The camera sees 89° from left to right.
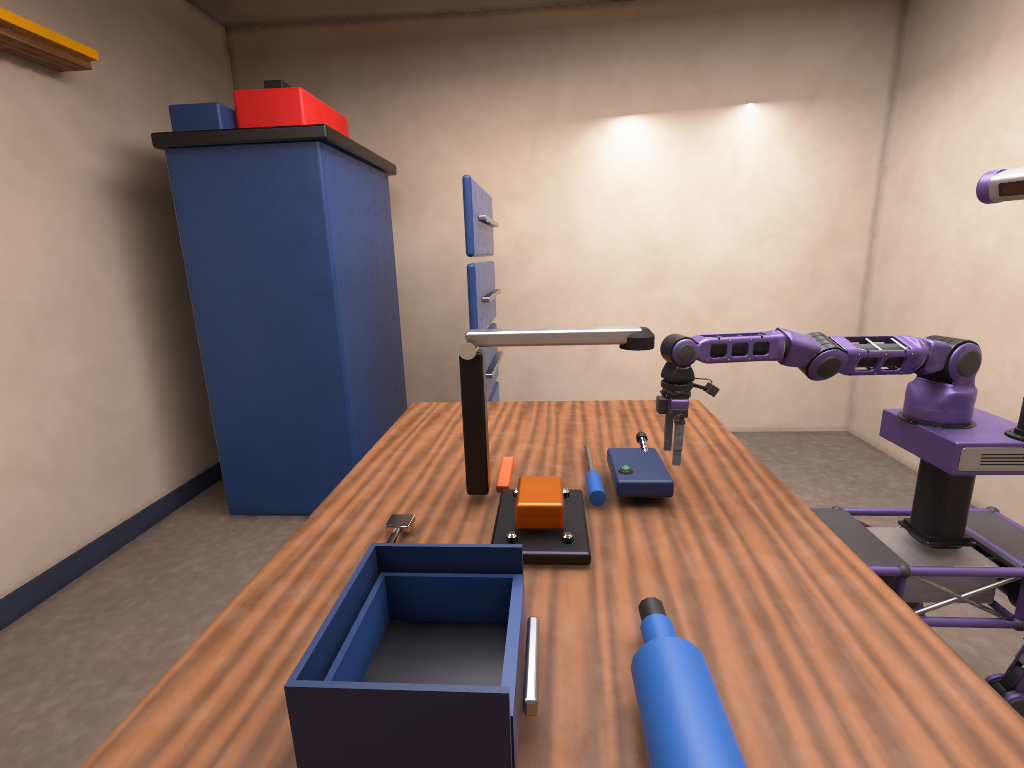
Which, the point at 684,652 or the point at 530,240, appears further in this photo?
the point at 530,240

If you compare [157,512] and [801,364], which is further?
[157,512]

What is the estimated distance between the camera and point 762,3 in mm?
3330

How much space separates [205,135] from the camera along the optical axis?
2410 millimetres

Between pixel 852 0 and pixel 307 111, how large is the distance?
3426 mm

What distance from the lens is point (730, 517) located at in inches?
41.60

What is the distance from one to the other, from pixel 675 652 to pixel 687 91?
3803 mm

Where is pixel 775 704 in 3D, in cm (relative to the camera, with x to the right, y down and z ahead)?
(31.5, 38.3, 62.2)

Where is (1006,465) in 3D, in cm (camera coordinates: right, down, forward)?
(111.2, 18.3, 116.8)

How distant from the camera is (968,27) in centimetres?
278.3

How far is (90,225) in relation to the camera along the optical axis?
2.508m

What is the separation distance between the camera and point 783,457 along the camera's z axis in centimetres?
350.6

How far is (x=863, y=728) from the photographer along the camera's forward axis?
587 millimetres

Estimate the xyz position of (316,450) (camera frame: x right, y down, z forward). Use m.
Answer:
(-1.051, 0.357, 2.793)

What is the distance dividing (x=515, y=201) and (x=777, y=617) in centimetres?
340.8

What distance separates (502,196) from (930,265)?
270.7 cm

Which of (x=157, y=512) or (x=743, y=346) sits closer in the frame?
(x=743, y=346)

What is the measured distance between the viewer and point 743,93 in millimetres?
3461

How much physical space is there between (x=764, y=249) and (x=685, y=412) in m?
3.076

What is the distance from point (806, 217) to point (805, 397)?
1308 mm

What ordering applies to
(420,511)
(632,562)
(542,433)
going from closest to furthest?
(632,562)
(420,511)
(542,433)

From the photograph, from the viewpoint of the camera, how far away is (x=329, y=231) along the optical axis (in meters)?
2.516

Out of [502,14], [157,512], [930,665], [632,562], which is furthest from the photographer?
[502,14]
